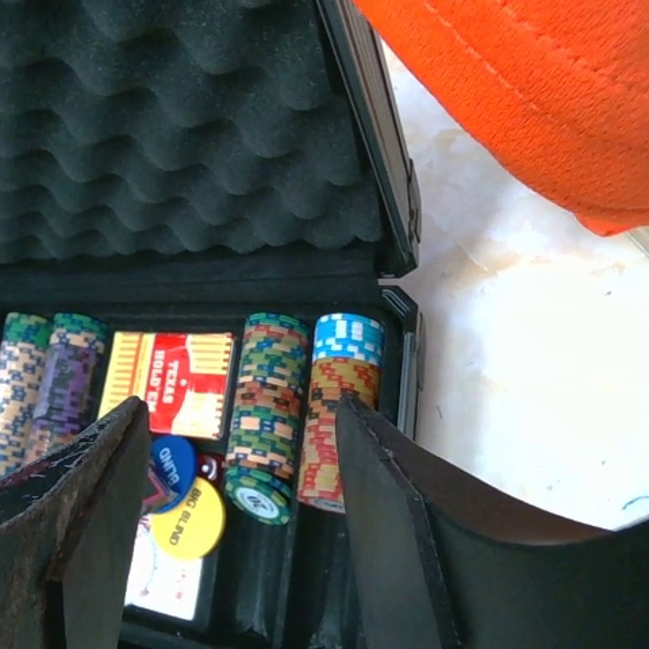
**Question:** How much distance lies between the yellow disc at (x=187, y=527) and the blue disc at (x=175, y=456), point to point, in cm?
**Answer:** 4.2 cm.

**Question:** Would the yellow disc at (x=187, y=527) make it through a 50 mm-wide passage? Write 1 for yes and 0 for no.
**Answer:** 1

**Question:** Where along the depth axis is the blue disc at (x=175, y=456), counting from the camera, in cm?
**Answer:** 35.1 cm.

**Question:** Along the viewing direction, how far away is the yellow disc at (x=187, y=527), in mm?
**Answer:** 337 mm.

